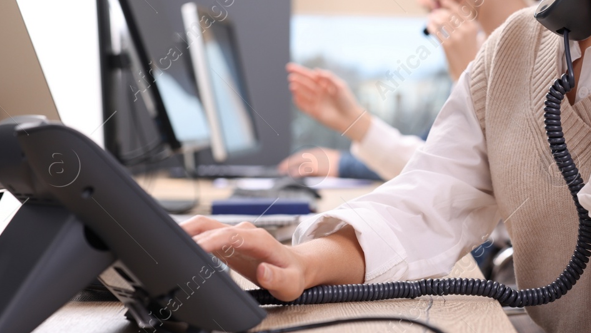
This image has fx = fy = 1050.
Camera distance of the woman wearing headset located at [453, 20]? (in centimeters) 165
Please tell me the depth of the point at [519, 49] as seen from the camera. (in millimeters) 1039
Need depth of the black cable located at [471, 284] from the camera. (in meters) 0.84
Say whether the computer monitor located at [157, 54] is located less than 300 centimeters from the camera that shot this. Yes
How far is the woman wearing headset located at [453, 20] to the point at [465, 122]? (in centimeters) 64
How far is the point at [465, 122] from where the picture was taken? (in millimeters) 1029
